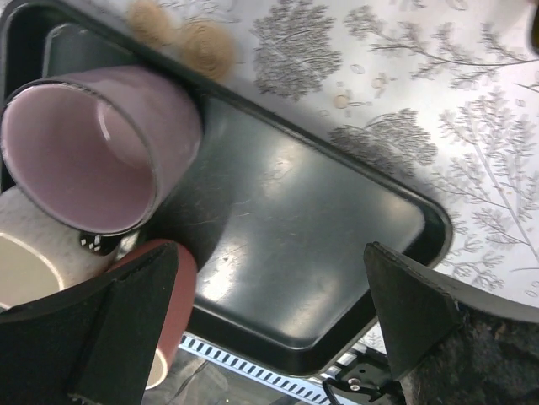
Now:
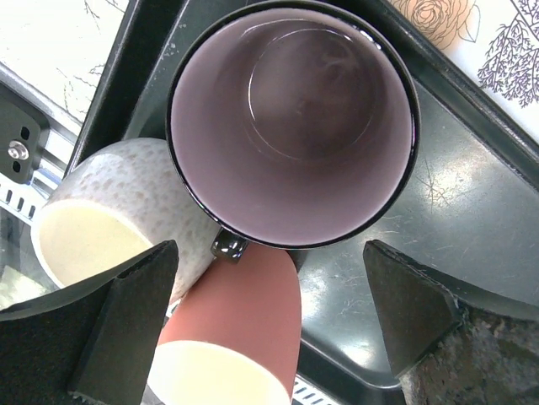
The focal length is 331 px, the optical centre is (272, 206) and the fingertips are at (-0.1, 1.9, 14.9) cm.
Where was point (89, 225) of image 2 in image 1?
out of view
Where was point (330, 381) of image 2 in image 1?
[247, 347]
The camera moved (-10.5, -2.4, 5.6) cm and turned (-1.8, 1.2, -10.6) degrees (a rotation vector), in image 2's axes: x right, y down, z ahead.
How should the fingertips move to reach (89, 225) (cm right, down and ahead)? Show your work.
In image 1: out of view, so can't triangulate
Estimated depth ≈ 15.7 cm
Right of the camera = (x - centre x) · depth / focal length = (89 - 272) · 15.7 / 331 = -8.7 cm
Down from the camera = (y - centre y) · depth / focal length = (225 - 206) · 15.7 / 331 = 0.9 cm
Offset = (right, down, depth) - fingertips = (-8.7, 0.9, 15.7) - (-0.1, 1.9, 14.9) = (-8.6, -1.0, 0.8) cm
Between the fingers? no
